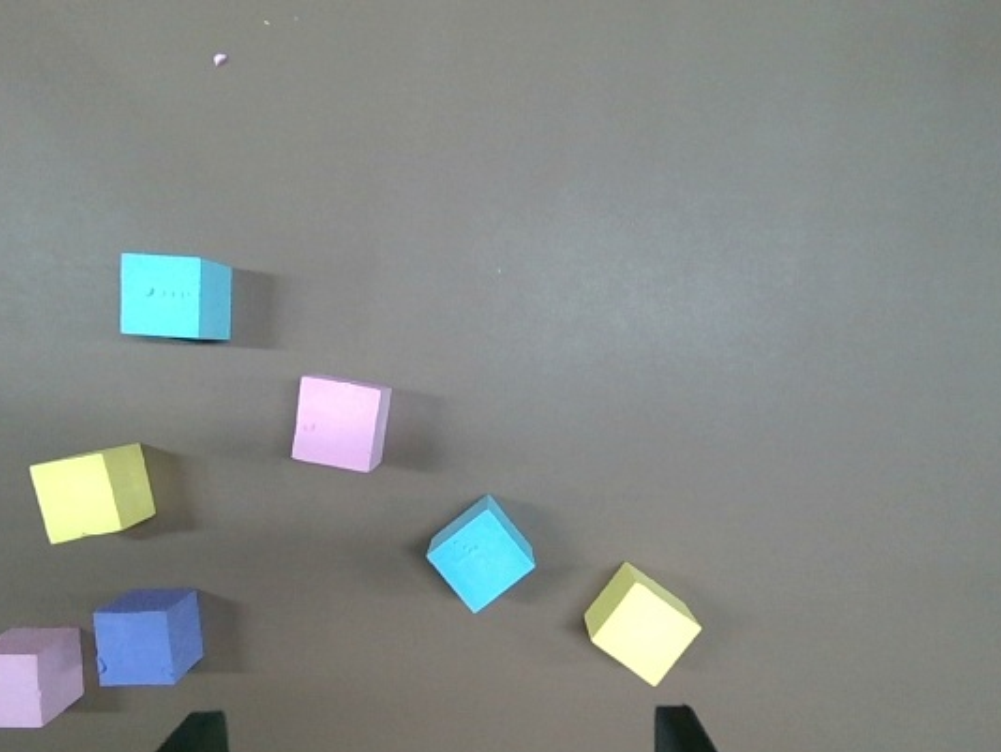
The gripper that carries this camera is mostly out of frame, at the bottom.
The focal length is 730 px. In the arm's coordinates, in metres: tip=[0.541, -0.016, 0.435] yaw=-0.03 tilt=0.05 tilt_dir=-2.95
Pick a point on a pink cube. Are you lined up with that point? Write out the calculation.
Pink cube: at (340, 413)
Going straight down, the gripper lands at: (497, 458)
Error right in the image ≈ -0.114 m
Error up in the image ≈ 0.043 m
Image right, in the arm's axes = (cos(yaw), sin(yaw)) = (cos(-0.03), sin(-0.03)) = (1.000, -0.030)
Image up, in the arm's axes = (-sin(yaw), cos(yaw)) = (0.030, 1.000)
Move = error right × image right + error up × image up = -0.114 × (1.000, -0.030) + 0.043 × (0.030, 1.000) = (-0.113, 0.046) m
Goal = tip + move = (0.541, -0.016) + (-0.113, 0.046) = (0.428, 0.030) m
Distance to move = √((-0.113)² + 0.046²) = 0.122 m
Lined up (within 0.02 m)? 0.122 ≥ 0.02, so no
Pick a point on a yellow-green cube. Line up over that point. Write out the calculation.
Yellow-green cube: at (640, 623)
Going straight down, the gripper lands at: (497, 458)
Error right in the image ≈ 0.110 m
Error up in the image ≈ -0.122 m
Image right, in the arm's axes = (cos(yaw), sin(yaw)) = (cos(-0.03), sin(-0.03)) = (1.000, -0.030)
Image up, in the arm's axes = (-sin(yaw), cos(yaw)) = (0.030, 1.000)
Move = error right × image right + error up × image up = 0.110 × (1.000, -0.030) + (-0.122) × (0.030, 1.000) = (0.106, -0.125) m
Goal = tip + move = (0.541, -0.016) + (0.106, -0.125) = (0.647, -0.141) m
Distance to move = √(0.106² + (-0.125)²) = 0.164 m
Lined up already (within 0.02 m)? 0.164 ≥ 0.02, so no
